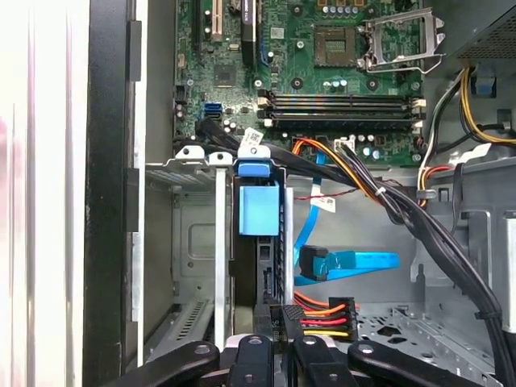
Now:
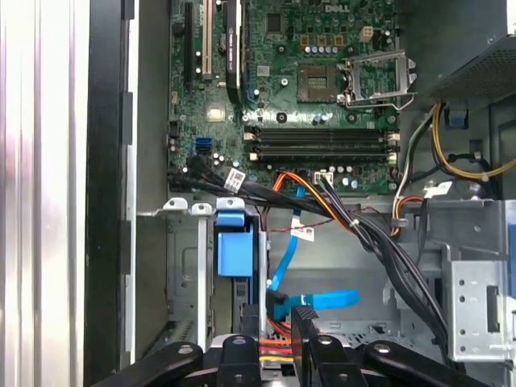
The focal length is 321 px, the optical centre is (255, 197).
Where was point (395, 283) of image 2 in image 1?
[433, 253]
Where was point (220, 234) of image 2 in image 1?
[242, 187]
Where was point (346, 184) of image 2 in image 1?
[367, 154]
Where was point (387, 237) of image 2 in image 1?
[418, 206]
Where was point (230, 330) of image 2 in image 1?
[253, 299]
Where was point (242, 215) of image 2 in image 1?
[267, 165]
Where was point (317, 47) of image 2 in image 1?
[335, 7]
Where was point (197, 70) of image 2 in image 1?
[207, 30]
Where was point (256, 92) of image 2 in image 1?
[271, 54]
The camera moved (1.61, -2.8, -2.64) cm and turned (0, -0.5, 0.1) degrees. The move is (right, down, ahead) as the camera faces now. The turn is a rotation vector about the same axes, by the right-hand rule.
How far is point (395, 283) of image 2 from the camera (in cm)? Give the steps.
Match in image 1: (433, 253)
Lens distortion: small
Without the rotation = (433, 253) rotated by (0, 0.5, -0.1) degrees = (437, 253)
Disparity in x = 437 − 395 = 42 px
Pixels from centre = 437 − 255 = 182 px
Depth = (focal length × move right − pixels from centre × move ahead) / disparity = (321 × 1.61 − 182 × (-2.64)) / 42 = (516.81 − (-480.48)) / 42 = 997.29 / 42 = 23.7 cm
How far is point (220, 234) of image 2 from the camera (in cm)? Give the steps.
Match in image 1: (242, 187)
Lens distortion: small
Without the rotation = (242, 187) rotated by (0, 0.5, -0.1) degrees = (245, 187)
Disparity in y = 187 − 234 = -47 px
Pixels from centre = 187 − 197 = -10 px
Depth = (focal length × move down − pixels from centre × move ahead) / disparity = (321 × (-2.8) − (-10) × (-2.64)) / (-47) = (-898.8 − 26.4) / (-47) = -925.2 / (-47) = 19.7 cm
